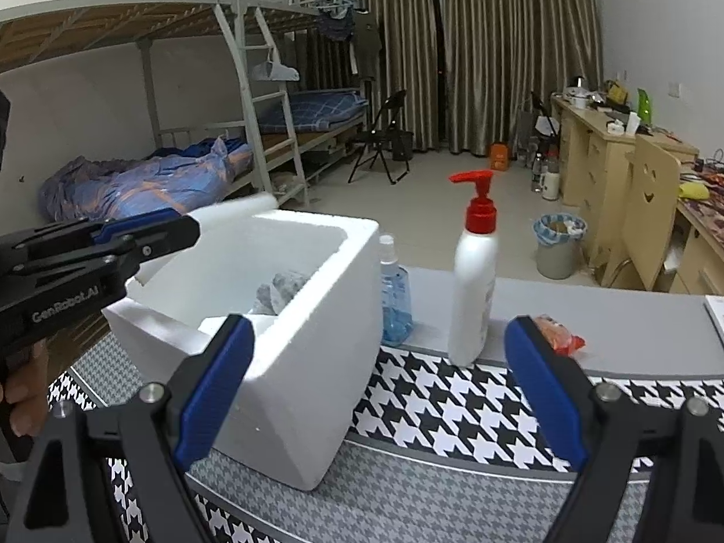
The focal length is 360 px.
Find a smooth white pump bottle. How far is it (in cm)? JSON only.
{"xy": [471, 291], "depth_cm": 30.1}
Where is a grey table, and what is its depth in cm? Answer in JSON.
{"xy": [628, 326], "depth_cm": 35.2}
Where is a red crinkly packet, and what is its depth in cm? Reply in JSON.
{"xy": [558, 334], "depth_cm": 33.2}
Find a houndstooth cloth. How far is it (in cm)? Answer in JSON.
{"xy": [471, 419], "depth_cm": 28.1}
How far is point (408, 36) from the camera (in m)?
3.357
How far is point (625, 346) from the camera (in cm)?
32.5
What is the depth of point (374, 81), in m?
3.588
